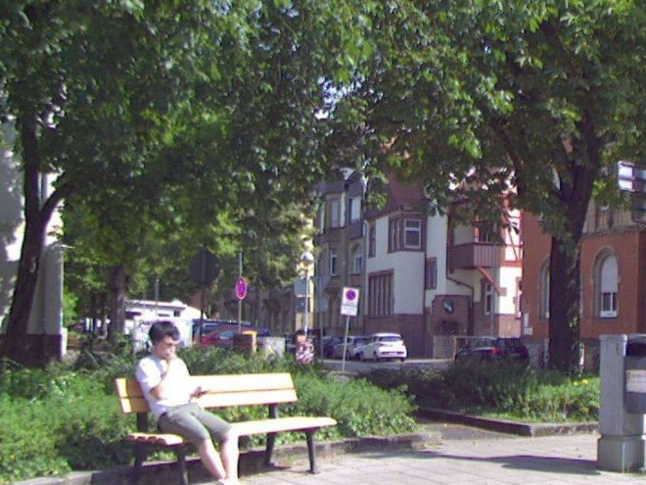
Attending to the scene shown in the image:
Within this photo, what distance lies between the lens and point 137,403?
751 centimetres

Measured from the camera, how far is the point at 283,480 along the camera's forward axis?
7.91 m

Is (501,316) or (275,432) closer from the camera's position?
(275,432)

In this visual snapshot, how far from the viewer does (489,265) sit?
179 ft

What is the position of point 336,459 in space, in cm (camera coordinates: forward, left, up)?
(912, -14, -198)

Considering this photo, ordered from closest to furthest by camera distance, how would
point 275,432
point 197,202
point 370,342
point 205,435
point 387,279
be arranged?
point 205,435
point 275,432
point 197,202
point 370,342
point 387,279

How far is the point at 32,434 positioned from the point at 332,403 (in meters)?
3.69

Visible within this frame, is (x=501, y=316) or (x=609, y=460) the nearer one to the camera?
(x=609, y=460)

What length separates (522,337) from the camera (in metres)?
43.1

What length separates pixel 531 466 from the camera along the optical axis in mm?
9141

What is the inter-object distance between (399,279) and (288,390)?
4944cm

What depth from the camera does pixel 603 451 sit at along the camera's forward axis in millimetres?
9581

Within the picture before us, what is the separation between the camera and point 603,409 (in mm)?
9544

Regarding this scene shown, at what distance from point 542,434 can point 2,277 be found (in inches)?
794

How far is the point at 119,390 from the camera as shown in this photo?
7.41 meters

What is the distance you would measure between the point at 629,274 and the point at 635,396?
26958mm

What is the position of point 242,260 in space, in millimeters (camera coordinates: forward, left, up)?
(49422, 3993, -917)

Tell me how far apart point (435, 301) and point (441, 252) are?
281 cm

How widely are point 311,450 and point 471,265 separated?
46.8 meters

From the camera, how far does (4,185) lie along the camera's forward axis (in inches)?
1115

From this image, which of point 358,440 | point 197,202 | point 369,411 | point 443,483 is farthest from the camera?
point 197,202

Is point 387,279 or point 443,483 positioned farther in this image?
point 387,279

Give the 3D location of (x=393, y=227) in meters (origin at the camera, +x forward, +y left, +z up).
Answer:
(61.42, -4.53, 0.85)
